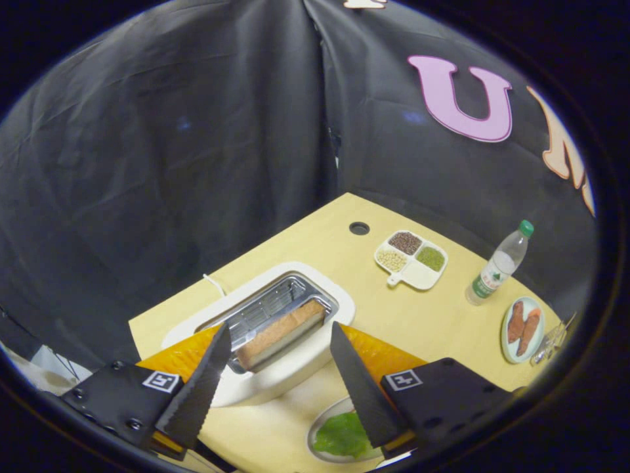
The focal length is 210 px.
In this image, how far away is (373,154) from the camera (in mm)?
651

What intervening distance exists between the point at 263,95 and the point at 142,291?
0.885 meters

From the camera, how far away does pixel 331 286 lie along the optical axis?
236mm

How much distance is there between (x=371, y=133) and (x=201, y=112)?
20.46 inches

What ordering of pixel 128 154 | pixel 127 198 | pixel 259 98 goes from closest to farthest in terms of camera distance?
pixel 128 154 → pixel 127 198 → pixel 259 98

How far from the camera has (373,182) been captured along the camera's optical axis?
719mm

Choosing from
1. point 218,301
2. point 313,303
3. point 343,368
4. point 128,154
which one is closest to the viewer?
point 343,368

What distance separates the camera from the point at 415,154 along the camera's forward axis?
1.803 ft

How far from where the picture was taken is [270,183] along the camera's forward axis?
0.740m

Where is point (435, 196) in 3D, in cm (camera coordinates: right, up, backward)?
(37.6, 14.2, -58.2)

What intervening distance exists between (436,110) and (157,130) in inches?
29.75

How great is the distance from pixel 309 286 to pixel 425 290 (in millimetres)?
303

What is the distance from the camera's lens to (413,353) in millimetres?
303

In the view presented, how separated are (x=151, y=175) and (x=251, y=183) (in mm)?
333

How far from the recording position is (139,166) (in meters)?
0.412

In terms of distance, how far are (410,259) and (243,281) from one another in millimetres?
387

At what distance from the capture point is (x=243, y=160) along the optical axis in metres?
0.623

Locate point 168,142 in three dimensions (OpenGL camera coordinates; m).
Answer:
(-0.391, 0.308, -0.440)

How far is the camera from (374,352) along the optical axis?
0.322ft

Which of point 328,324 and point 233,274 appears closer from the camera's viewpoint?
point 328,324

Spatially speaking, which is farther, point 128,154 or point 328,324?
point 128,154

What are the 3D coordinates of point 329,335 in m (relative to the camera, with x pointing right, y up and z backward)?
(0.016, -0.109, -0.188)
